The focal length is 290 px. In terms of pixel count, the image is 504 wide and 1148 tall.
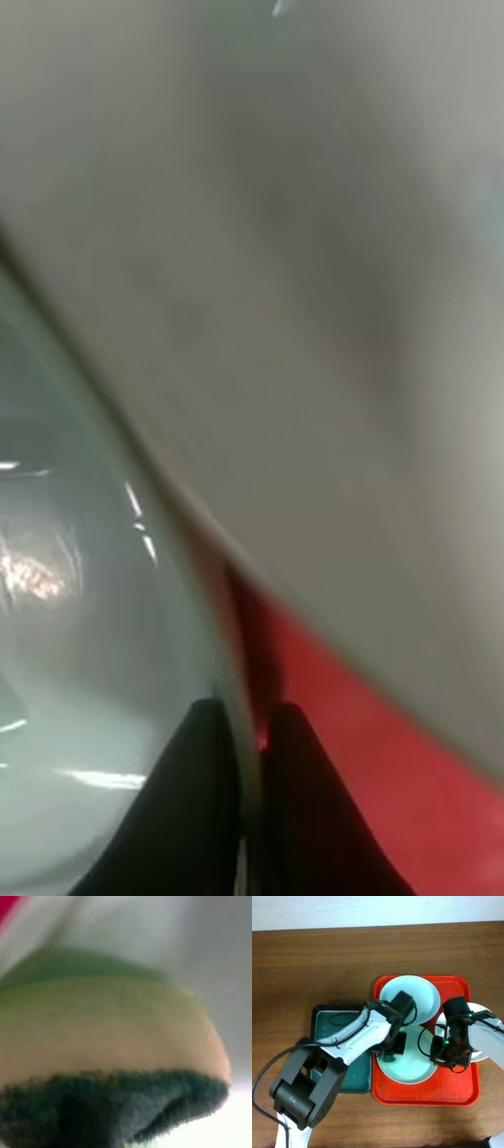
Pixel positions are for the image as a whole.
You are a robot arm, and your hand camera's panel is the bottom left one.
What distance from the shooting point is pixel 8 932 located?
0.069m

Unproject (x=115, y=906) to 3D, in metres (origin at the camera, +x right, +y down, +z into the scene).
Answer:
(-0.003, -0.030, 0.076)

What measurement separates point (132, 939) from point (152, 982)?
15mm

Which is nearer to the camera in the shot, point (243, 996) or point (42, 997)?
point (42, 997)

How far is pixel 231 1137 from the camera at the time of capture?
0.387ft

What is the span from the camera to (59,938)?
0.075m

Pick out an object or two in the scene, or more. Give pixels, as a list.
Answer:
- yellow-and-dark-green sponge (87,1061)

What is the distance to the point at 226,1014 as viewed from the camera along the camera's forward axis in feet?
0.326

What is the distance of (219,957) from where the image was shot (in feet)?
0.298

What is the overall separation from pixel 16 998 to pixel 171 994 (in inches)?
1.83

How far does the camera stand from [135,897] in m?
0.076

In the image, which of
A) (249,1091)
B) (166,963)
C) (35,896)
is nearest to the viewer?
(35,896)

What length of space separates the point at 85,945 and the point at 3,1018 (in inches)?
1.18

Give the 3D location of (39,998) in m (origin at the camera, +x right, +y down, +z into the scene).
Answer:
(-0.024, -0.006, 0.076)

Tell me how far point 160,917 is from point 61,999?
0.115 feet

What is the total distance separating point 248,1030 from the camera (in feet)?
0.338

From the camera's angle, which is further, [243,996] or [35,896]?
[243,996]

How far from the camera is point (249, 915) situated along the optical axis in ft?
0.280
